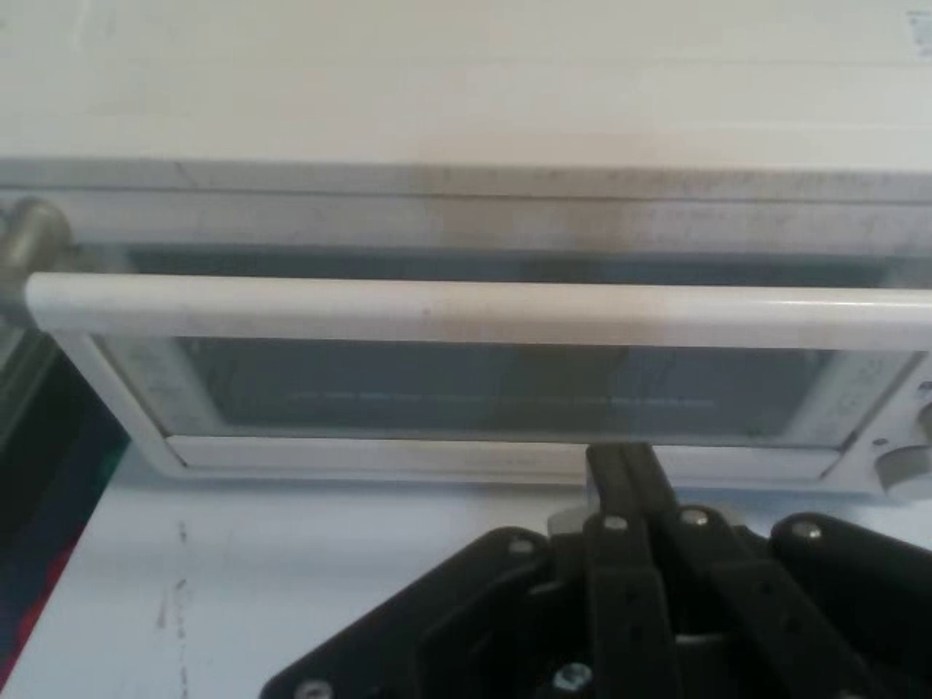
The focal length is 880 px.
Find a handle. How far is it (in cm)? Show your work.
Pixel: (105, 305)
Edges: (477, 341), (479, 283)
Span in pixels = sqrt((479 - 477)^2 + (341 - 283)^2) = 58 px
Physical span ≈ 2.1 cm
Distance = focal length * physical span / span in pixels = 880 * 2.1 / 58 = 31.9 cm
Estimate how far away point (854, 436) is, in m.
0.481
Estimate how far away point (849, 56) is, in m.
0.335
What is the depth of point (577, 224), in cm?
33.2
